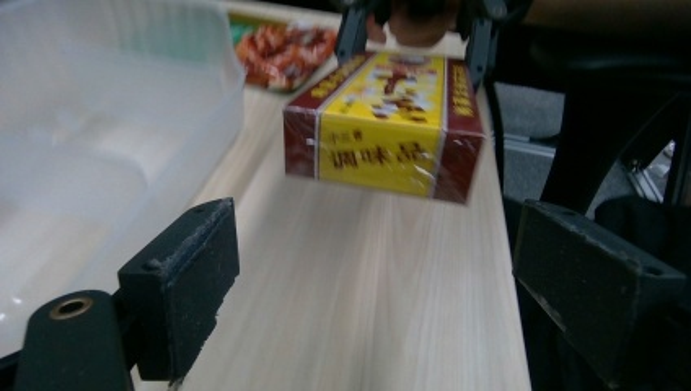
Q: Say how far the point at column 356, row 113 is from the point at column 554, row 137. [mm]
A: 1499
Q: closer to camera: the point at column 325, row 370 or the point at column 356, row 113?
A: point at column 356, row 113
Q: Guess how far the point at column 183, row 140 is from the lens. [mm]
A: 285
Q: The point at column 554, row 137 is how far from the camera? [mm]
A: 1372
